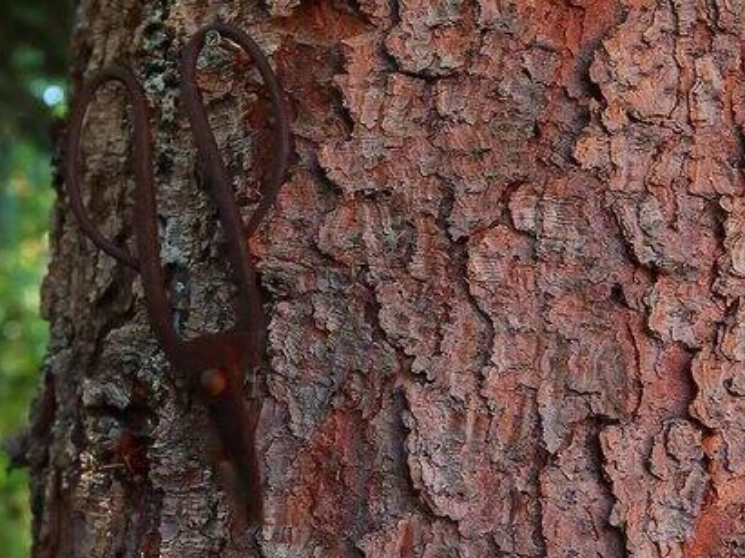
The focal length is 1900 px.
Report the point-to-point distance between the old scissors near (247, 336) and the scissors handle loop near (205, 127). (in m) Answer: 0.087 m
Report the point-to-point distance between point (466, 484) and point (624, 357). (in m) Answer: 0.079 m
Report the point-to-point distance between point (193, 183) and point (488, 176). (in m) Answer: 0.129 m
I'd like the distance from the camera to the old scissors near (247, 336). (in m) Answer: 0.748 m
